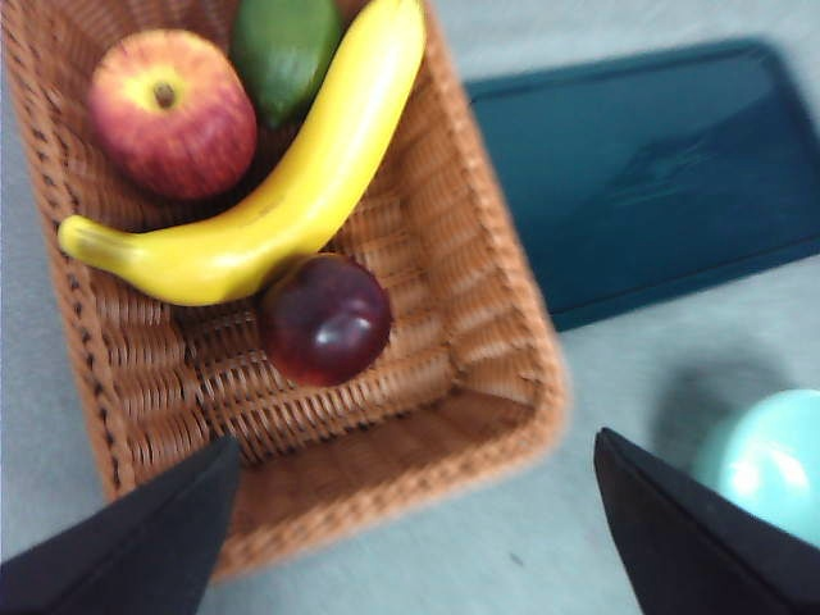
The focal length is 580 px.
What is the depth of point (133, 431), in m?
0.23
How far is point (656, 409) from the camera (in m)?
0.35
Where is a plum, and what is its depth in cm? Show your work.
Pixel: (327, 319)
Opposite edges: (276, 368), (371, 273)
Apparent size = √((371 − 276)² + (368 − 273)²) = 134 px
Real size ≈ 5.9 cm
Distance = focal length × real size ÷ apparent size = 580 × 5.9 ÷ 134 = 25.5 cm
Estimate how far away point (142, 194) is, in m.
0.29
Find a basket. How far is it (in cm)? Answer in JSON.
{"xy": [513, 386], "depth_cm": 27.8}
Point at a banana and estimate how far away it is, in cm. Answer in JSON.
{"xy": [283, 192], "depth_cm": 27.6}
